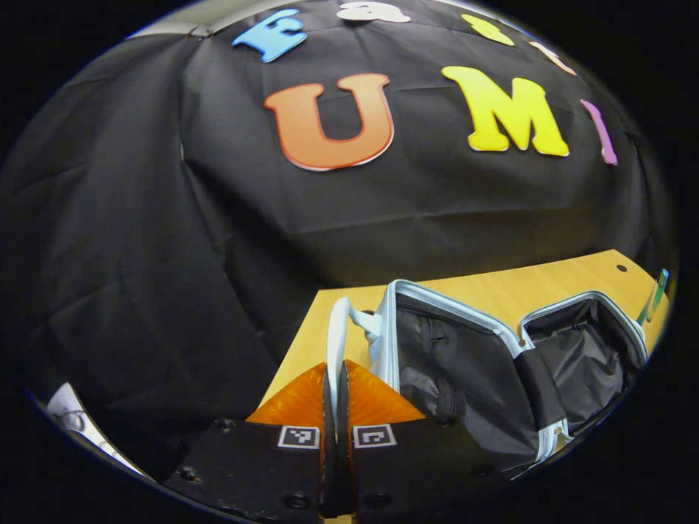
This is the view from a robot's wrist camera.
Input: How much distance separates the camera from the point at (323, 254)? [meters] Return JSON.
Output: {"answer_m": 0.564}
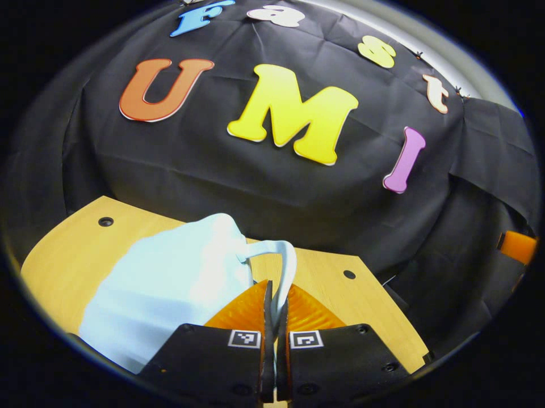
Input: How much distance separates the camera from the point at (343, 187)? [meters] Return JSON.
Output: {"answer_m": 0.541}
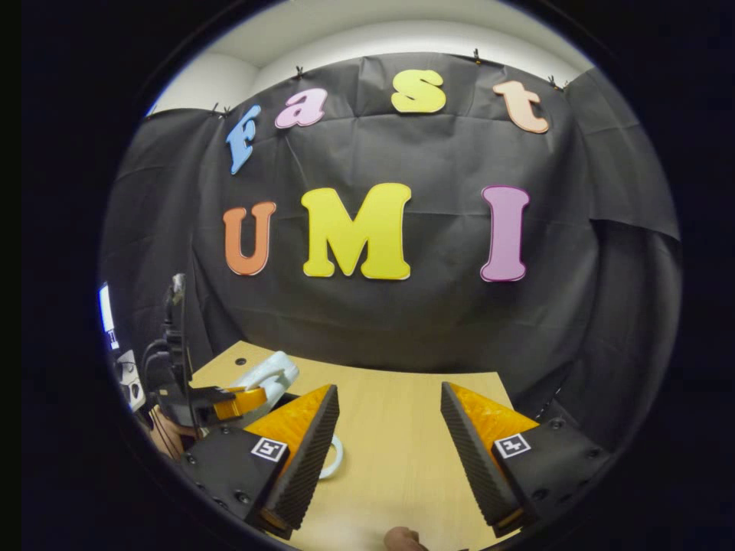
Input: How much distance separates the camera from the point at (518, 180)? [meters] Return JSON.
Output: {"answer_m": 0.602}
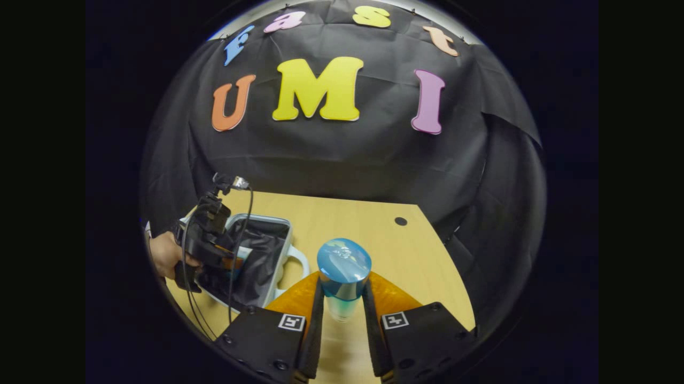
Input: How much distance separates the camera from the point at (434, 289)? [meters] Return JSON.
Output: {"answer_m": 0.345}
